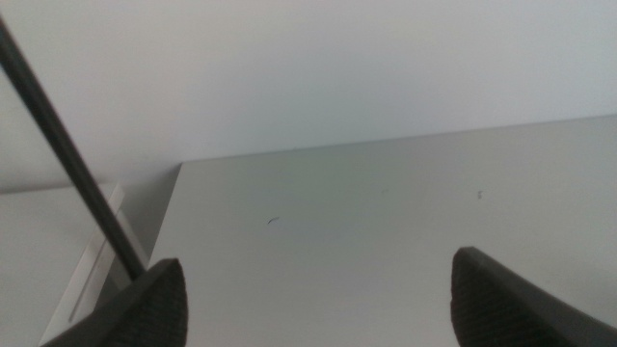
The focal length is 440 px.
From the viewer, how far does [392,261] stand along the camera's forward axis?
473 mm

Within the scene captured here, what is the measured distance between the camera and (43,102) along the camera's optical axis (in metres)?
0.301

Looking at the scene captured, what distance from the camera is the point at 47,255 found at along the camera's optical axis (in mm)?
537

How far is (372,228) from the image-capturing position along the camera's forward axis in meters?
0.516

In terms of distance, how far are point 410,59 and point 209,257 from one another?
0.365 m

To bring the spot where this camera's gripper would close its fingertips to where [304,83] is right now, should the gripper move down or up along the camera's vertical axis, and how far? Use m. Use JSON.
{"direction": "up", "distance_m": 0.156}

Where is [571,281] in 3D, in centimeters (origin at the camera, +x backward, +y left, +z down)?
(-42.5, -25.5, 10.5)

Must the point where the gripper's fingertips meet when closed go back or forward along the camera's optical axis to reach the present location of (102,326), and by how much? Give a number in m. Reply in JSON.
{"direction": "back", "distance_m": 0.037}

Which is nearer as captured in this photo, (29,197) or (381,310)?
(381,310)

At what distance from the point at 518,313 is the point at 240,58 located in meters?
0.543

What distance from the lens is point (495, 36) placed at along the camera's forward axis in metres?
0.573

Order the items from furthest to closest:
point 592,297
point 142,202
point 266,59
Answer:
1. point 142,202
2. point 266,59
3. point 592,297

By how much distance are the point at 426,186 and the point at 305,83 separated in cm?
21.6

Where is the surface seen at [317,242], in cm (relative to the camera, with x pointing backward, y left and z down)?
(-50.9, -1.1, 8.0)

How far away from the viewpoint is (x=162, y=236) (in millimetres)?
548

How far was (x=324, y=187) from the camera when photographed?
59.1cm

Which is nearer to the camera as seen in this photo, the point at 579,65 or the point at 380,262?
the point at 380,262

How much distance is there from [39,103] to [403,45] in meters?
0.433

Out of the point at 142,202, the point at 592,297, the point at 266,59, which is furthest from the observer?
the point at 142,202

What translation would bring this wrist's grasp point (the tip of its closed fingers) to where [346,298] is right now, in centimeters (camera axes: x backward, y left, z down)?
(-32.2, -3.5, 9.5)

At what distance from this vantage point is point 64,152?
0.341 m

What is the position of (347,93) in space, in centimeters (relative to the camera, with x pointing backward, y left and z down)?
(-61.7, -5.6, -11.3)

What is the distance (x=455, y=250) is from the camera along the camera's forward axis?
47.6cm

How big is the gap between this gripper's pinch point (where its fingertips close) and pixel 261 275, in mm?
372

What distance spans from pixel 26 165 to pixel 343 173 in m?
0.479

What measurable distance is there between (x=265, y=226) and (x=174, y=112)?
0.224 meters
